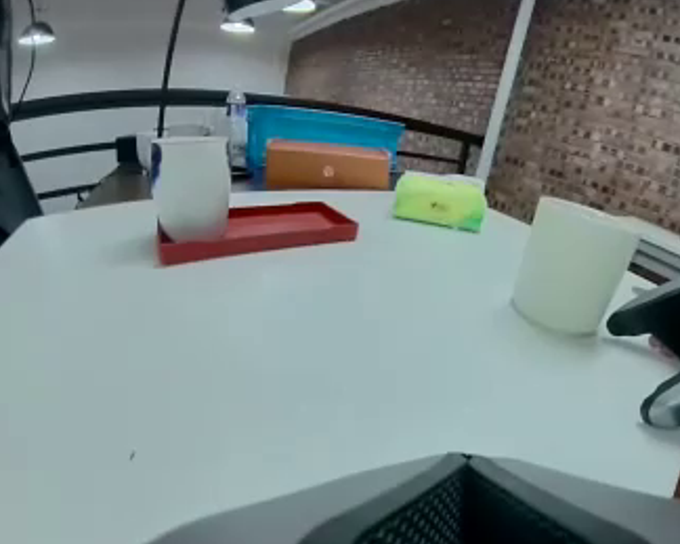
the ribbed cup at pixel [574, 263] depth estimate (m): 0.19
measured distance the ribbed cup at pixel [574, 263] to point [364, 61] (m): 4.52
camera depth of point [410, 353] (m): 0.19
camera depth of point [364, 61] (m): 3.83
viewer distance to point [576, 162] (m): 1.65
